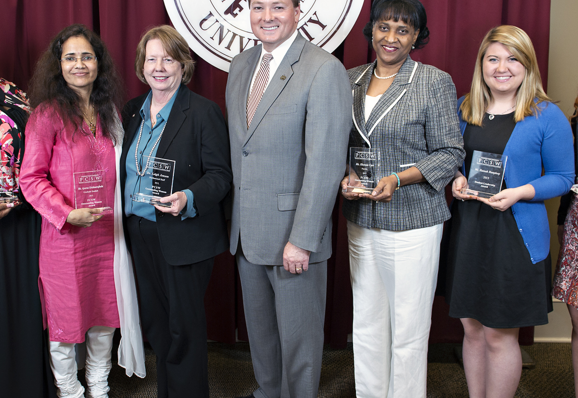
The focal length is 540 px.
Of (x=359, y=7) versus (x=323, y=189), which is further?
(x=359, y=7)

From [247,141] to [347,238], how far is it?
27.0 inches

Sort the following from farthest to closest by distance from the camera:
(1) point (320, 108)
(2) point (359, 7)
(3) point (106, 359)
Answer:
(2) point (359, 7) → (3) point (106, 359) → (1) point (320, 108)

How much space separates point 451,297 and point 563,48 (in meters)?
1.68

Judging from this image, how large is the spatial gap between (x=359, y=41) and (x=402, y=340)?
1444mm

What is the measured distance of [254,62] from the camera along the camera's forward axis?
2011mm

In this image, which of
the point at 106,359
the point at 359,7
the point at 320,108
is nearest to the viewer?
the point at 320,108

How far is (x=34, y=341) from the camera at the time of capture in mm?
2064

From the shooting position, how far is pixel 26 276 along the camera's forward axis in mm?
2018

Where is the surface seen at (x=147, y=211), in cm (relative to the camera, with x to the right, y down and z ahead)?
(-54, 5, 201)

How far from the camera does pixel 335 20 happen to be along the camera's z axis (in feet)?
8.61

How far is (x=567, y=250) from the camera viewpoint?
2100mm

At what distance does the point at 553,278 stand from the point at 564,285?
1.17ft

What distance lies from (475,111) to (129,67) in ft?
5.34

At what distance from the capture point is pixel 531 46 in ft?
6.33

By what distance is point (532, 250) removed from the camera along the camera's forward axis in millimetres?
1989

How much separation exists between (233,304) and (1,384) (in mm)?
1195

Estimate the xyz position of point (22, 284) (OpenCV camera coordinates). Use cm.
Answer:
(-103, 33, 202)

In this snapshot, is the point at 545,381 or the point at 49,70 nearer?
the point at 49,70

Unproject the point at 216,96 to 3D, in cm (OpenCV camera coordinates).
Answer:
(-37, -52, 271)

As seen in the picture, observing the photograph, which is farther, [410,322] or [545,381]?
[545,381]

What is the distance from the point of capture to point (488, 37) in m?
1.98

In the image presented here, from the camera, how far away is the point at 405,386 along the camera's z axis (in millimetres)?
2109
